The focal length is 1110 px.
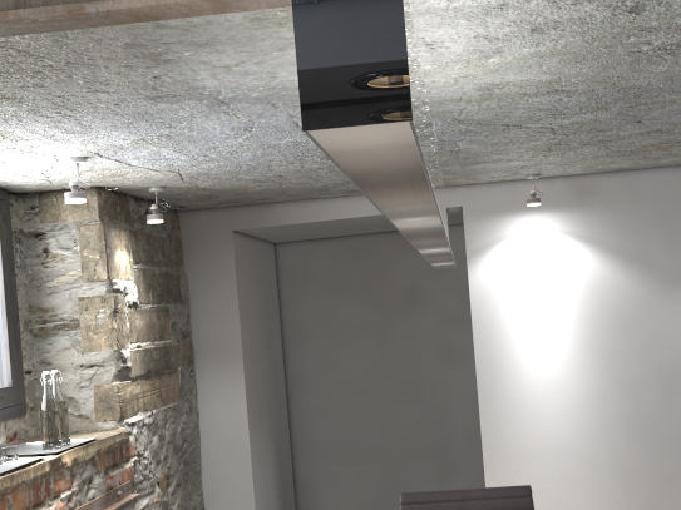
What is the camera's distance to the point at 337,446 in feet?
24.7

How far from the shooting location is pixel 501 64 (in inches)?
121

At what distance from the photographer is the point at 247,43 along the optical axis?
2.62m

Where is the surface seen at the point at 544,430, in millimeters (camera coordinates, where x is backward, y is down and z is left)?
(-6029, 962, -1121)

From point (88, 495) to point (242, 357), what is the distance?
195 centimetres

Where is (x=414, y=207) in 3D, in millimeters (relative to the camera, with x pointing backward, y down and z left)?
(-1357, -58, -90)

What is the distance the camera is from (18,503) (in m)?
3.69

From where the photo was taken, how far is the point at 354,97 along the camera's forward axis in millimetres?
726

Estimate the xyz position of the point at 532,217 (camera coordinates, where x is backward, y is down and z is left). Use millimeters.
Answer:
(-6086, -205, -1053)

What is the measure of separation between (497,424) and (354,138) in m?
5.44

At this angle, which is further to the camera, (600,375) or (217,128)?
(600,375)

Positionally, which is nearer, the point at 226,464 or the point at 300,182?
the point at 300,182

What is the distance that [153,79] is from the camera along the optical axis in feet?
9.59

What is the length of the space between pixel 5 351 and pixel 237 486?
1.95 meters

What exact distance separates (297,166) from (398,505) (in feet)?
11.2

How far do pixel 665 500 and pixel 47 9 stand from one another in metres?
4.90

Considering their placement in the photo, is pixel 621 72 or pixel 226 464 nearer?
pixel 621 72

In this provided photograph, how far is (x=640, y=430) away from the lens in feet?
19.6

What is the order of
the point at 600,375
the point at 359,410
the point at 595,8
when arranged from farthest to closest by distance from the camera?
the point at 359,410 > the point at 600,375 > the point at 595,8

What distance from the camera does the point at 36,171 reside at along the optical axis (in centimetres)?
437

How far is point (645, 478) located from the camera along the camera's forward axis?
19.5 ft

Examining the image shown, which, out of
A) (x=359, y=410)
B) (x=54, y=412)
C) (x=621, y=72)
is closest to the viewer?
(x=621, y=72)

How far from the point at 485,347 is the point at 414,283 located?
1.49 m
